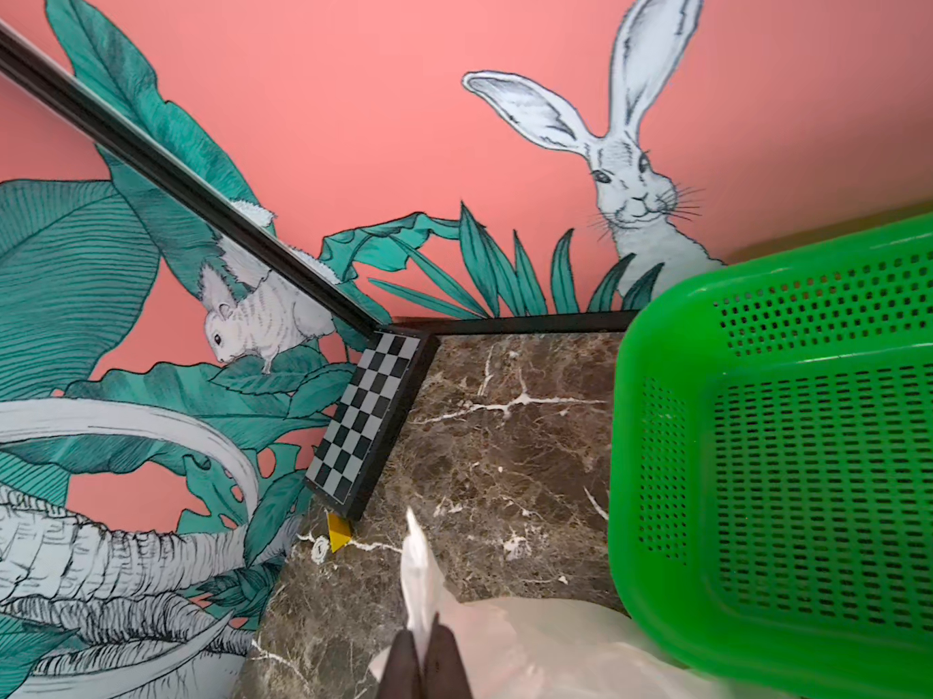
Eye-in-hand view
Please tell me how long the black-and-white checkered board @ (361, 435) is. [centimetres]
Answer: Approximately 26.4cm.
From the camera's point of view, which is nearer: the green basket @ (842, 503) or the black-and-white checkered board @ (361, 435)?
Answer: The green basket.
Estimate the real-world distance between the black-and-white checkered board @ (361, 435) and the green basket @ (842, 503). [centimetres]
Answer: Approximately 53.4cm.
